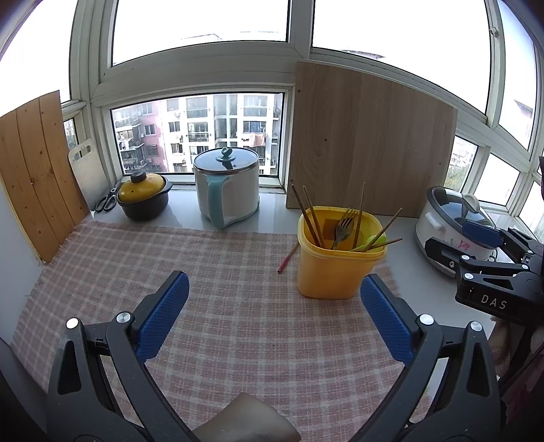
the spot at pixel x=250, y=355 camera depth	10.8 inches.
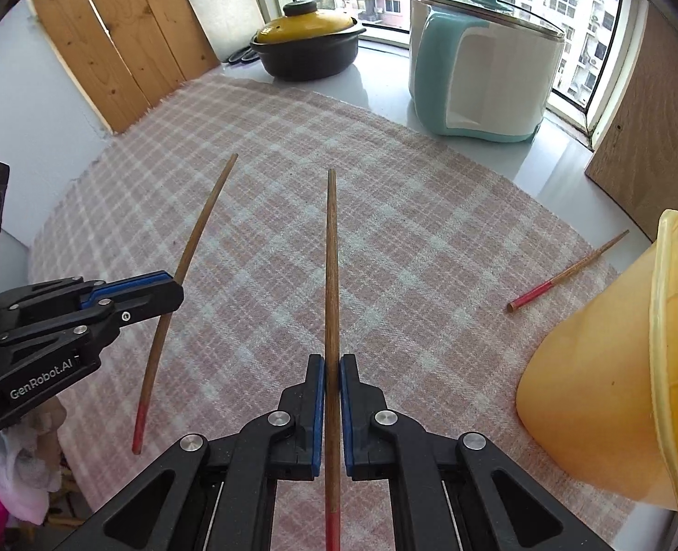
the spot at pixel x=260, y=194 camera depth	9.8 inches.
